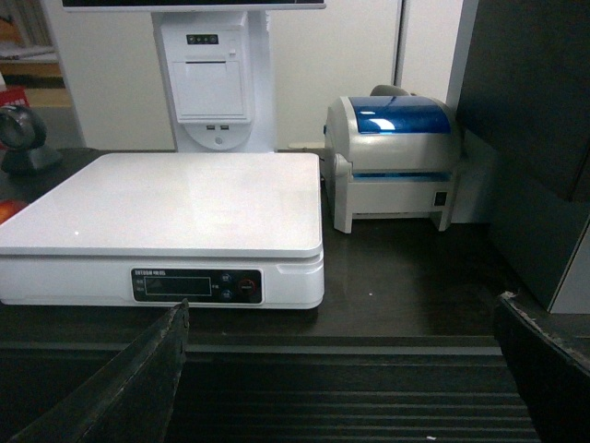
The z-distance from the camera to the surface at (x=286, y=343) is 39 cm.
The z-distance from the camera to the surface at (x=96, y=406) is 7 cm.
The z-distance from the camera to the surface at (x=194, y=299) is 38 cm.
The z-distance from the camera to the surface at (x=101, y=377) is 7 cm.
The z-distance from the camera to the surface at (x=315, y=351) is 39 cm.
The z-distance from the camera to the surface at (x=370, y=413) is 43 cm.
